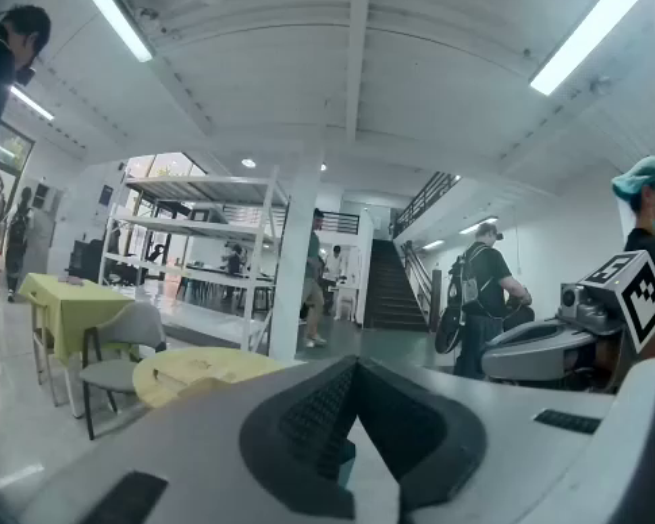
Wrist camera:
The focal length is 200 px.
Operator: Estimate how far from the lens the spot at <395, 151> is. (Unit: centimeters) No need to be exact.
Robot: 206 cm
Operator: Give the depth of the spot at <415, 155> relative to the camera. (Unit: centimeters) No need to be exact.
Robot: 204 cm
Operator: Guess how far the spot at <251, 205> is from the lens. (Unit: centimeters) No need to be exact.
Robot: 220 cm
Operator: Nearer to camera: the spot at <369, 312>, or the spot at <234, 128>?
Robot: the spot at <234, 128>
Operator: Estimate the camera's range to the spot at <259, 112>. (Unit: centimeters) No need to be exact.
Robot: 201 cm
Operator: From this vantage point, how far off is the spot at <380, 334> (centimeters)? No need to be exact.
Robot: 331 cm
